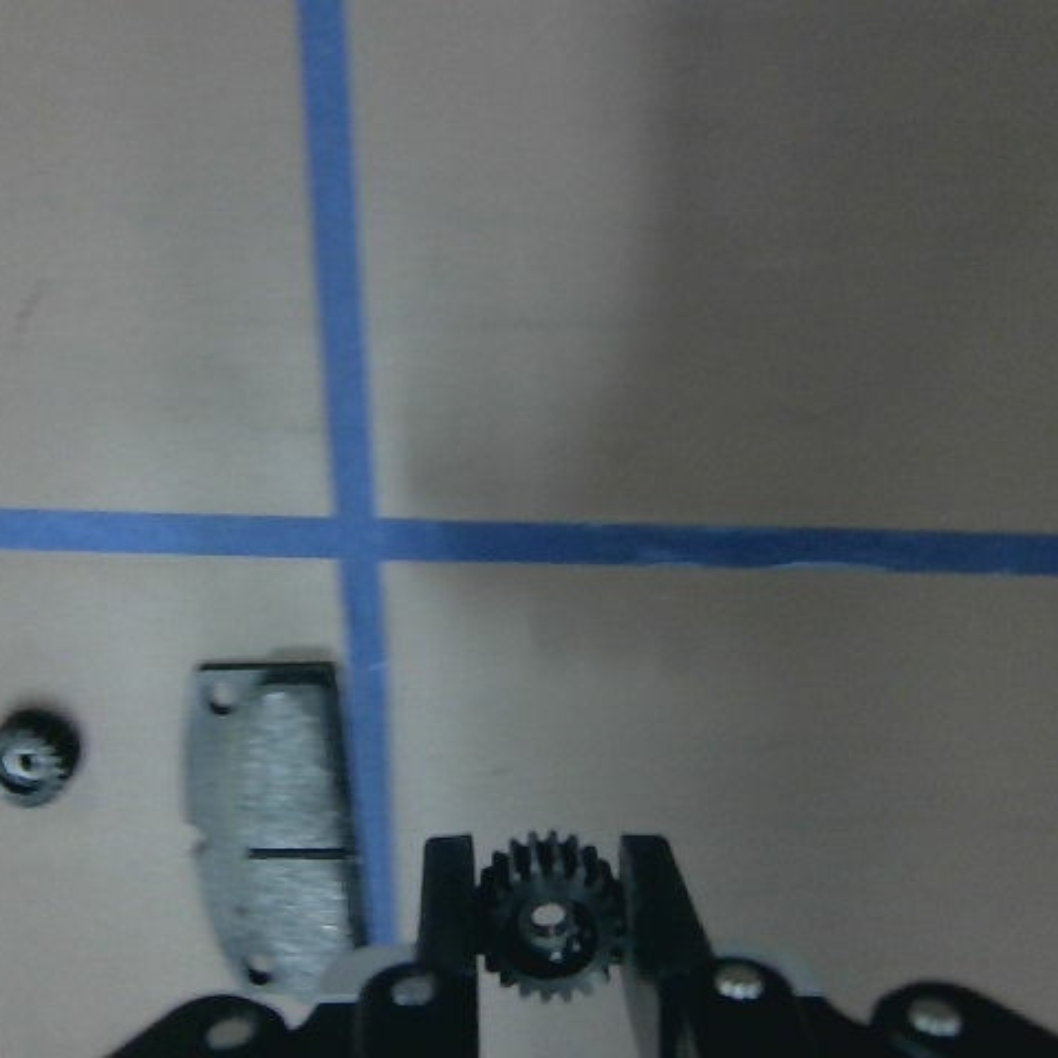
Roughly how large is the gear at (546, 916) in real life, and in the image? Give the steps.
Real size ≈ 1.9 cm
Opposite edges: (482, 924), (623, 908)
Size in pixels = √((623 − 482)² + (924 − 908)²) = 142 px
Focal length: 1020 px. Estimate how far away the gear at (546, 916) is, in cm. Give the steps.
Depth = focal length × real size ÷ size in pixels = 1020 × 1.9 ÷ 142 = 13.6 cm
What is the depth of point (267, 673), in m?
0.24
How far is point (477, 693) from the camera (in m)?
0.24
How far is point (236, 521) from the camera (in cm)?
23.5
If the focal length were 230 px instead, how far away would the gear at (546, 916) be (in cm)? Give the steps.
Depth = focal length × real size ÷ size in pixels = 230 × 1.9 ÷ 142 = 3.1 cm
